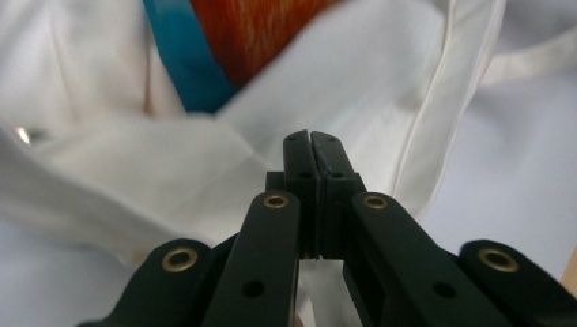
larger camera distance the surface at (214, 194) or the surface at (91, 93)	the surface at (91, 93)
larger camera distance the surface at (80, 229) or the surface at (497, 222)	the surface at (497, 222)
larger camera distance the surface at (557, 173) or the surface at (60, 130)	the surface at (557, 173)
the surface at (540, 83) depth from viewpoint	25cm
